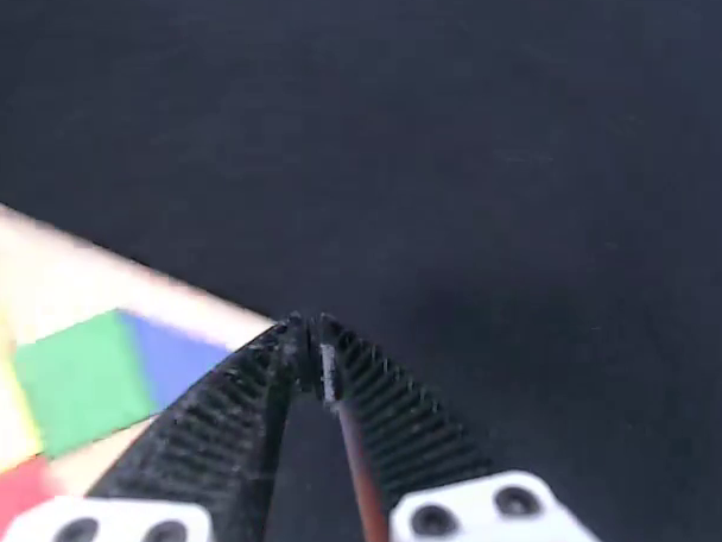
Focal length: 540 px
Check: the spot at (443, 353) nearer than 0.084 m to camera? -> Nope.
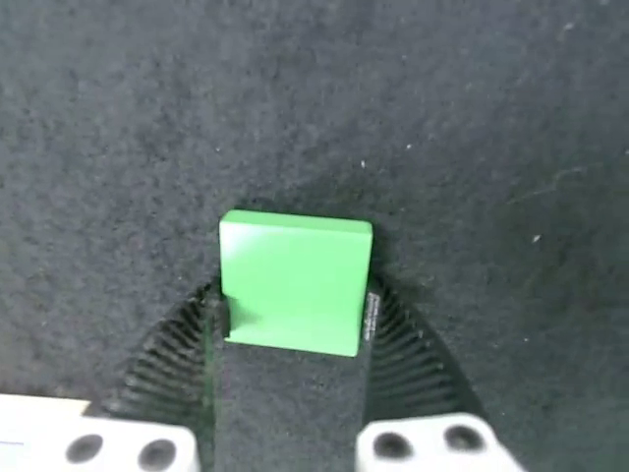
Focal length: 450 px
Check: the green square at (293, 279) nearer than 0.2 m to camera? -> Yep.
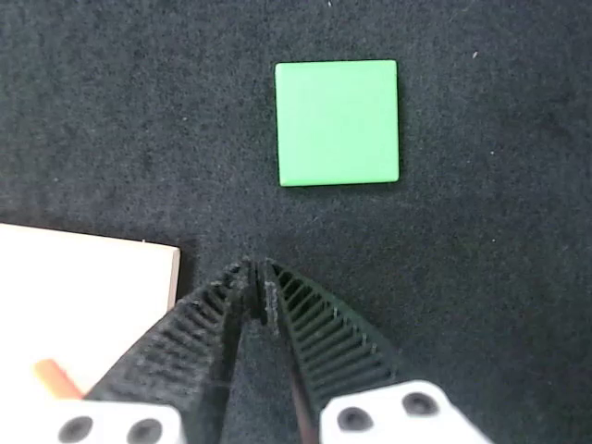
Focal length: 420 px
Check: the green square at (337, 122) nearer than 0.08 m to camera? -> Nope.
